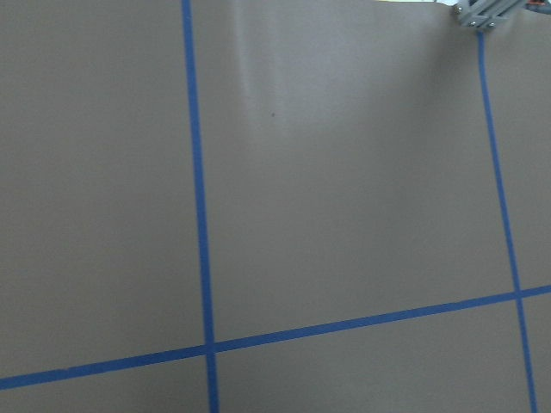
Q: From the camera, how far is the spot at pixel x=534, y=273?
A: 21.0 in.
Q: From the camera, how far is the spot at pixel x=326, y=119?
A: 18.9 in.
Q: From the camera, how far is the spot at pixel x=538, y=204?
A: 21.7 in.
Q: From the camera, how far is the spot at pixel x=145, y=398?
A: 15.3 in.
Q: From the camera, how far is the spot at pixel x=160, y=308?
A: 15.9 in.
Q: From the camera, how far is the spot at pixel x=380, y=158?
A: 19.4 in.
